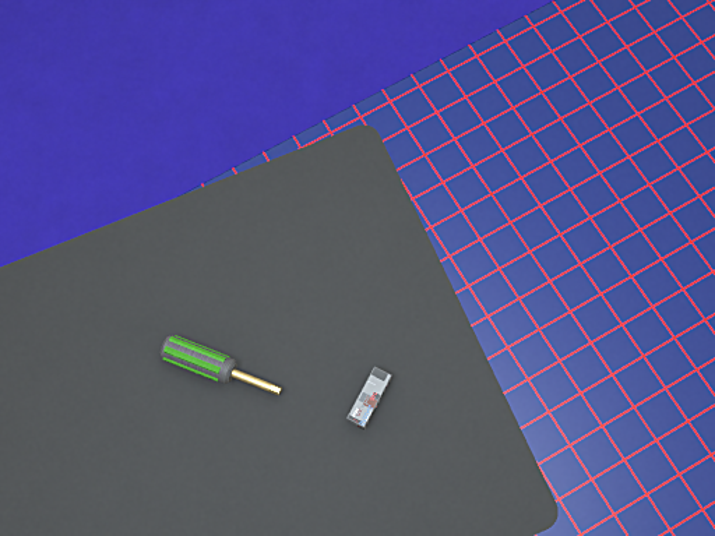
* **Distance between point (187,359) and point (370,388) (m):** 0.177
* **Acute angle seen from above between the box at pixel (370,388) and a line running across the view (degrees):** 62
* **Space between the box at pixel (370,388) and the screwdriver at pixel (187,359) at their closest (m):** 0.068
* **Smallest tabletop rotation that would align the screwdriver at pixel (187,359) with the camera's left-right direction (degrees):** 22
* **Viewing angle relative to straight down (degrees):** 18
